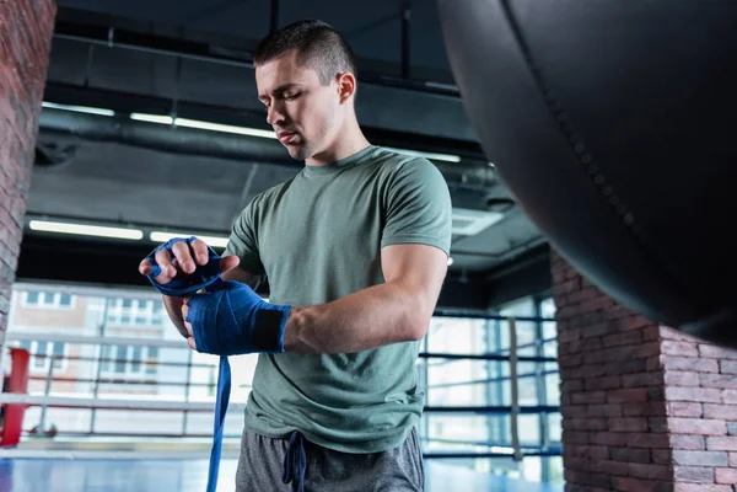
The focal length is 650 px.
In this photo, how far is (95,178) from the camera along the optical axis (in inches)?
239

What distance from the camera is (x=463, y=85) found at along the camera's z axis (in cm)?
52

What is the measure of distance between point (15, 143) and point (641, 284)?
8.25ft

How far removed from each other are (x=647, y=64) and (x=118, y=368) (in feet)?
60.6

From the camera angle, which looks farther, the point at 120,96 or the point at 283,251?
the point at 120,96

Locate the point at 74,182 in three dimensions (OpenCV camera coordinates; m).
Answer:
(-2.79, -0.60, 6.18)

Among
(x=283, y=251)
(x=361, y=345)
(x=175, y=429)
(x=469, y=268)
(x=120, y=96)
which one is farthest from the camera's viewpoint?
(x=175, y=429)

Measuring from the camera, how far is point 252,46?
4.00 metres

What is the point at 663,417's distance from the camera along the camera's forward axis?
2787 millimetres

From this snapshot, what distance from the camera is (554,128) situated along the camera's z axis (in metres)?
0.44

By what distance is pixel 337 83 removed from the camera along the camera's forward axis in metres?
1.05

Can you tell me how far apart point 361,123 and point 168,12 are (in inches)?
69.4

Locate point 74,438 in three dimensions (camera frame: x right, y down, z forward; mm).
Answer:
(-4726, 3088, 10477)

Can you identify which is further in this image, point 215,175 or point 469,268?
point 469,268

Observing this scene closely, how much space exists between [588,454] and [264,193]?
272 centimetres

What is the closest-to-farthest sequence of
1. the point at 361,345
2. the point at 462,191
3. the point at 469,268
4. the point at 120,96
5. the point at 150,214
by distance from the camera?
the point at 361,345 → the point at 120,96 → the point at 462,191 → the point at 150,214 → the point at 469,268

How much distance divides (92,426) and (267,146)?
15.4 ft

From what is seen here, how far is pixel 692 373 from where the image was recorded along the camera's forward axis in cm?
284

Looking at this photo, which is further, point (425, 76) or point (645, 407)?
point (425, 76)

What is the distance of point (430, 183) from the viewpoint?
2.97 ft

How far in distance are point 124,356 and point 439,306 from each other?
38.0ft

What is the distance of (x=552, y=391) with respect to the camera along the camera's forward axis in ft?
26.0

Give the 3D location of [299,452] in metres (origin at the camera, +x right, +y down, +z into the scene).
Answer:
(-0.09, 0.28, 0.88)
